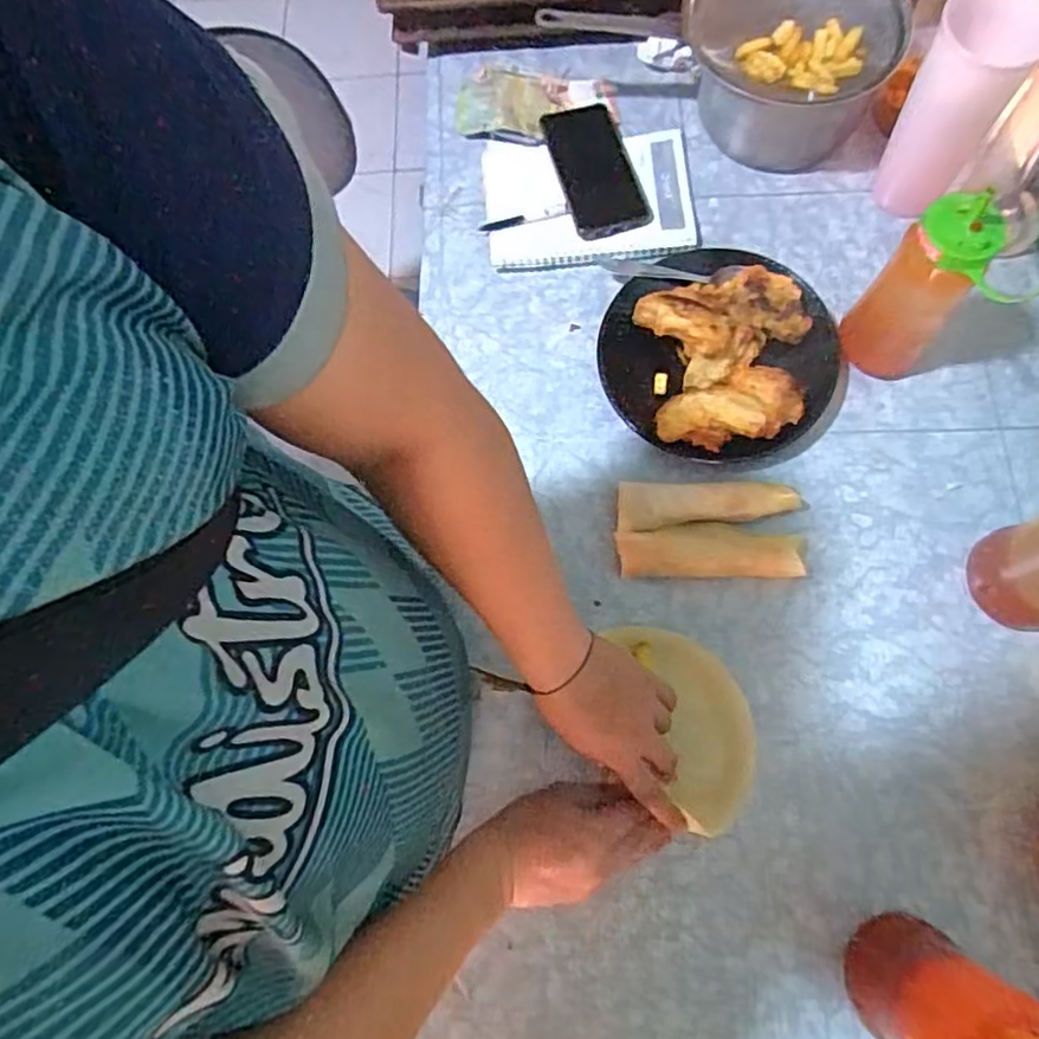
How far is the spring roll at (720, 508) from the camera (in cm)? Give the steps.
Opposite edges: (616, 508), (802, 506)
Actual span ~ 16.4 cm
Apparent span = sqrt((802 - 616)**2 + (508 - 506)**2) = 186 px
Focal length ~ 720 px
Distance = focal length * actual span / apparent span = 720 * 16.4 / 186 = 63.5 cm
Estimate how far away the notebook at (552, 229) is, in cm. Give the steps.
Opposite edges: (485, 210), (692, 193)
Actual span ~ 21.5 cm
Apparent span = sqrt((692 - 485)**2 + (210 - 193)**2) = 208 px
Distance = focal length * actual span / apparent span = 720 * 21.5 / 208 = 74.4 cm
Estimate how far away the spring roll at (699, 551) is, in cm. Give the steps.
Opposite edges: (615, 551), (804, 551)
Actual span ~ 16.5 cm
Apparent span = 804 - 615 = 189 px
Distance = focal length * actual span / apparent span = 720 * 16.5 / 189 = 62.9 cm
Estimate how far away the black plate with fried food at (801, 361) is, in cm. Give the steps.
Opposite edges: (597, 367), (846, 369)
Actual span ~ 23.1 cm
Apparent span = sqrt((846 - 597)**2 + (369 - 367)**2) = 249 px
Distance = focal length * actual span / apparent span = 720 * 23.1 / 249 = 66.8 cm
